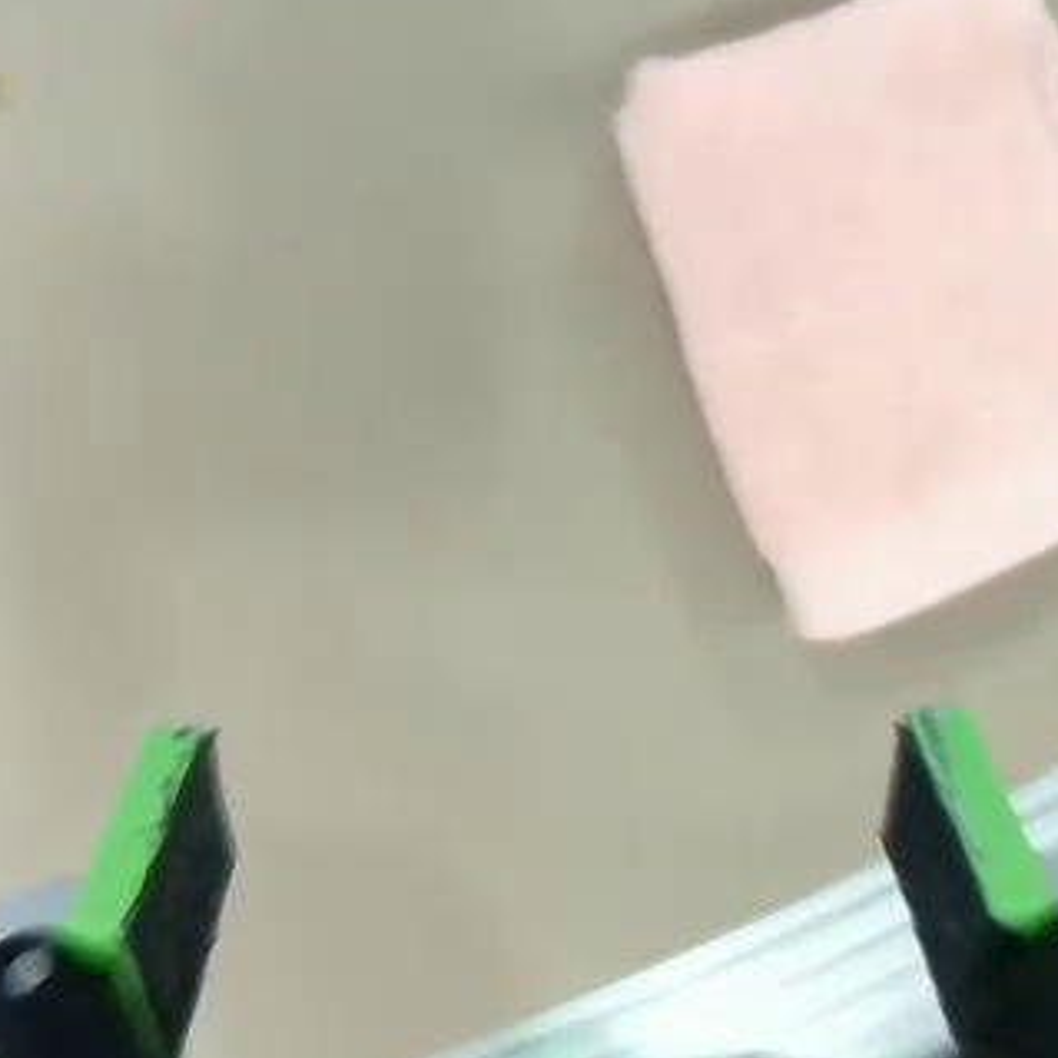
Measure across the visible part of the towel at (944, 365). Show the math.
True size ≈ 23.8 cm
Opposite edges: (801, 18), (1025, 561)
Size in pixels = √((1025 − 801)² + (561 − 18)²) = 587 px
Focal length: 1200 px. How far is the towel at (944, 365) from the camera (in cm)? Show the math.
Distance from the camera = focal length × true size / size in pixels = 1200 × 23.8 / 587 = 48.7 cm
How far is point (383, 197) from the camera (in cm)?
51.6
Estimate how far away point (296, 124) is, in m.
0.52
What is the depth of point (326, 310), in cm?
51.4
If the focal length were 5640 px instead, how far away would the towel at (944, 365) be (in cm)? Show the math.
Distance from the camera = focal length × true size / size in pixels = 5640 × 23.8 / 587 = 228.7 cm
